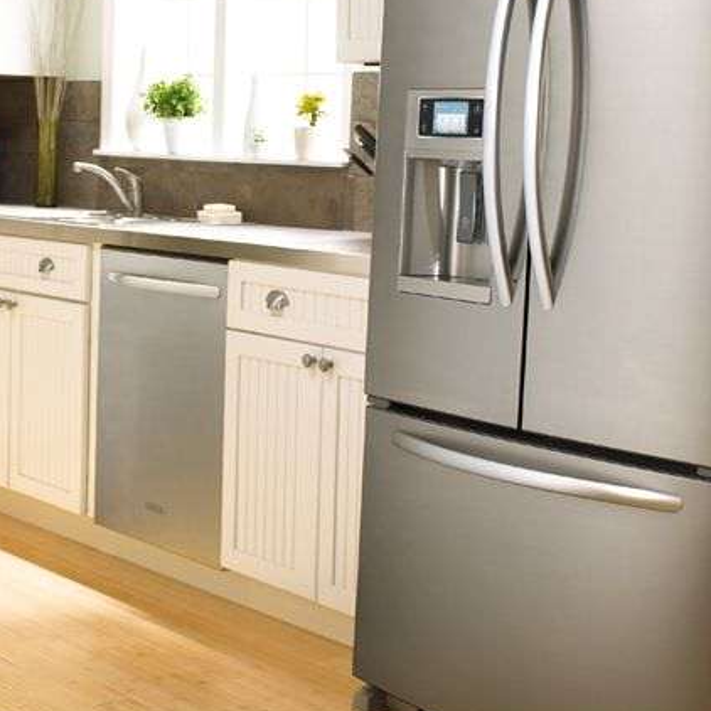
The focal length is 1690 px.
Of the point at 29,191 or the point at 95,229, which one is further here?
the point at 29,191

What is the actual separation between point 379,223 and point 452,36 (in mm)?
400

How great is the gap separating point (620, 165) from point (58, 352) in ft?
7.32

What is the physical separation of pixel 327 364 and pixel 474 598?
77 cm

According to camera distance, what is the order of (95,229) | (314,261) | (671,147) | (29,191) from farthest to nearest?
(29,191)
(95,229)
(314,261)
(671,147)

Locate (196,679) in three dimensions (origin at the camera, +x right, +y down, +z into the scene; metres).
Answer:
(-0.34, 0.68, 3.58)

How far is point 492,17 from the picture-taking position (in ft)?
9.93

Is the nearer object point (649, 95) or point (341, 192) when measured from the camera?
point (649, 95)

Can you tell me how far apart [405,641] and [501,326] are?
2.21 feet

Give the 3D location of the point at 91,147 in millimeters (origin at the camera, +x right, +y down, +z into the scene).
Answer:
(-875, -691, 5533)

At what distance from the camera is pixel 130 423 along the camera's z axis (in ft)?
14.4

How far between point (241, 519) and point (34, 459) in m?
0.98

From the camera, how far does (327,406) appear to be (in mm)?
3741

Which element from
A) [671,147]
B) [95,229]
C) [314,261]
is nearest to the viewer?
[671,147]

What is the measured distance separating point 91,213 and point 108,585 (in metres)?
1.41

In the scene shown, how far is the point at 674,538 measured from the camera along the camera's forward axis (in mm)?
2806

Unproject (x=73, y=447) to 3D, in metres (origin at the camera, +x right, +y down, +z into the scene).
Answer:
(-0.77, 0.25, 4.61)

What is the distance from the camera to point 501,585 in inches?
121

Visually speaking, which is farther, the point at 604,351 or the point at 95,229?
the point at 95,229

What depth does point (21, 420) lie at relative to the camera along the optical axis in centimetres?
482

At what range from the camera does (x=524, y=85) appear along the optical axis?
294 centimetres

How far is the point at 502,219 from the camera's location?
297 cm

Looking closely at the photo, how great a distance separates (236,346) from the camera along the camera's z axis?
400 centimetres
